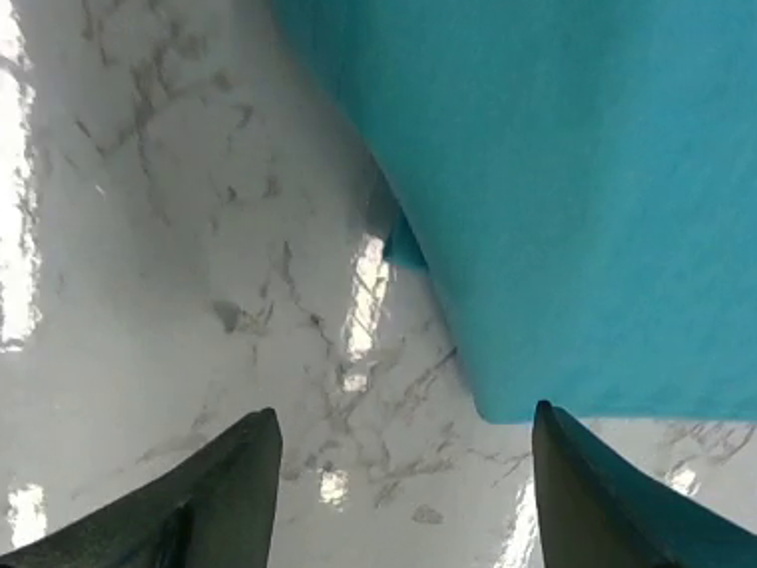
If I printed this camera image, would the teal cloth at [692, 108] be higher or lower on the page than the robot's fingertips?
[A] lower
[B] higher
[B]
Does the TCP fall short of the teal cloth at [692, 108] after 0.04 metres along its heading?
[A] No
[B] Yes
[B]
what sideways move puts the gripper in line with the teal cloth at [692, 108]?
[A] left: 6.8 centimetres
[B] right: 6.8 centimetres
[B]
